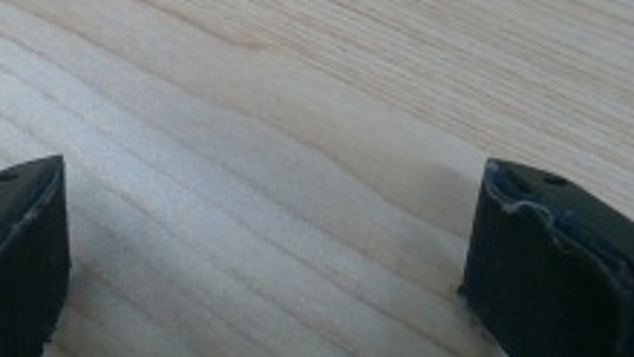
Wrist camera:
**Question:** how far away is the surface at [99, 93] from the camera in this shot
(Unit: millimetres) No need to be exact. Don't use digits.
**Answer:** One hundred nineteen millimetres

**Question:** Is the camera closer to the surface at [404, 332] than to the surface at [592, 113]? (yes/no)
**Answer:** Yes

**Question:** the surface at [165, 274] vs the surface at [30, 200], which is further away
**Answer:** The surface at [165, 274]

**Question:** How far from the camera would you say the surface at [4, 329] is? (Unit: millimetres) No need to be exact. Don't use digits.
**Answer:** Sixty-five millimetres

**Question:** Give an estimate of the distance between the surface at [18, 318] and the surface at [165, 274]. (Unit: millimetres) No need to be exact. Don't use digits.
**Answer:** Thirty-six millimetres

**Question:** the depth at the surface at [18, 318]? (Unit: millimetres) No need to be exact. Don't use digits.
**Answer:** Seventy millimetres

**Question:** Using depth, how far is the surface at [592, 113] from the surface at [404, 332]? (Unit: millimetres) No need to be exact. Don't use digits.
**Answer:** Sixty-one millimetres

